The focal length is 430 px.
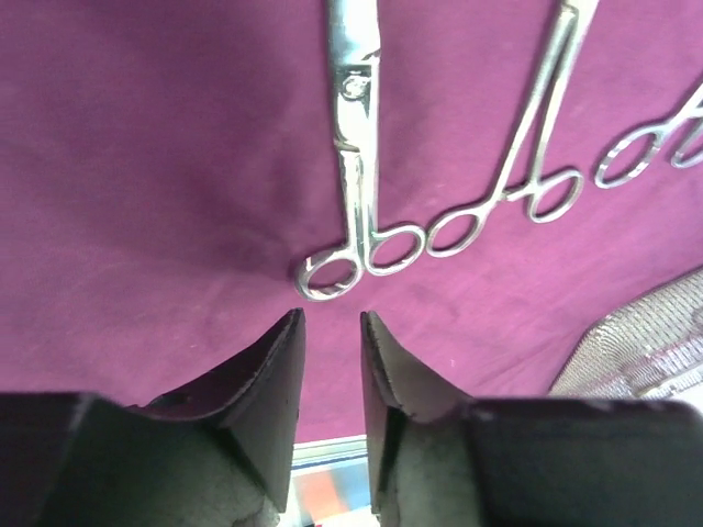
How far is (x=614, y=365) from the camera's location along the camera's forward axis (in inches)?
14.06

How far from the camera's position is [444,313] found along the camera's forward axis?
0.239 m

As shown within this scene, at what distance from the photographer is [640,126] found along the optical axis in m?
0.162

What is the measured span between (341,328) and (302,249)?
0.231 feet

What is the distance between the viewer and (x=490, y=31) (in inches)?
4.12

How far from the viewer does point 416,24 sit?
0.096 m

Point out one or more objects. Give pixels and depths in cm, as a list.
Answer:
- tray (649,342): 34.0 cm

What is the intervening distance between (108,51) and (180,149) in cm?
2.6

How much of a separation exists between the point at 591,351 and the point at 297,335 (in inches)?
13.75

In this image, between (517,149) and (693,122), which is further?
(693,122)

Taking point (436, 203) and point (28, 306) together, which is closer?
point (28, 306)

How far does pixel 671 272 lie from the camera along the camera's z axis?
33.6 cm

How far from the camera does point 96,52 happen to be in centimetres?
7.8

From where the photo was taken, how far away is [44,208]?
0.100m

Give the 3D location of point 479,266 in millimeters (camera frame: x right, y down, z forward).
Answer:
(62, -1, 207)

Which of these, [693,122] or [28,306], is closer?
[28,306]

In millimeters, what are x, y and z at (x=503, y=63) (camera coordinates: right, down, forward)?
(41, -55, 114)

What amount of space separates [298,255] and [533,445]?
12.5 centimetres
